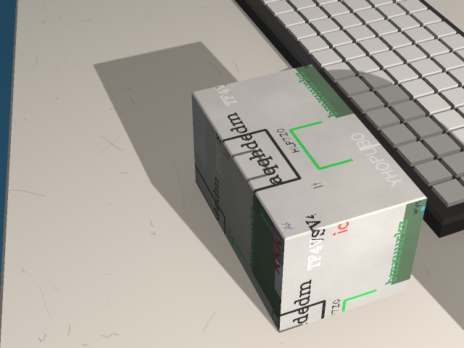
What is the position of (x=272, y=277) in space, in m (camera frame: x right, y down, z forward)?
(0.020, 0.050, 0.388)

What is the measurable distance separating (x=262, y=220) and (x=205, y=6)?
0.313 meters

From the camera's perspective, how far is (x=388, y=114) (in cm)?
51.0

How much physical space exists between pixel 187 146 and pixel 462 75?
0.194 metres

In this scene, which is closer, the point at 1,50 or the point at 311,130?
the point at 311,130

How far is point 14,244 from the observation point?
0.448 metres

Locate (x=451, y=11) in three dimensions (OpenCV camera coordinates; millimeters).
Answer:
(176, -131, 641)

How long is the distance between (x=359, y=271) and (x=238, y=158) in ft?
0.268

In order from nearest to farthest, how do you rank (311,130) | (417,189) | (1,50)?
(417,189), (311,130), (1,50)

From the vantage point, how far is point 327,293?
1.296 feet

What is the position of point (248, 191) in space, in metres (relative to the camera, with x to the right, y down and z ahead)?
(0.008, 0.008, 0.390)

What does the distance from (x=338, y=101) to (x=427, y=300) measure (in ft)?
0.380

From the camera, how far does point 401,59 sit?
56.3 centimetres

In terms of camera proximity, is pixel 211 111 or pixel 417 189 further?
pixel 211 111

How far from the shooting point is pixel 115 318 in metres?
0.409

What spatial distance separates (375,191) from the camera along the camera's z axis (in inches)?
14.98

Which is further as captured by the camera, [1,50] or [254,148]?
[1,50]

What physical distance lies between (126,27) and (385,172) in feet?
0.997

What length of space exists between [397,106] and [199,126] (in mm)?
145

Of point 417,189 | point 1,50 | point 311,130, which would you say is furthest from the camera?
point 1,50

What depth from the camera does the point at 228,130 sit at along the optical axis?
1.366 ft

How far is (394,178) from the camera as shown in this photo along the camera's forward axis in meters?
0.387

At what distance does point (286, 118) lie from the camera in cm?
42.4
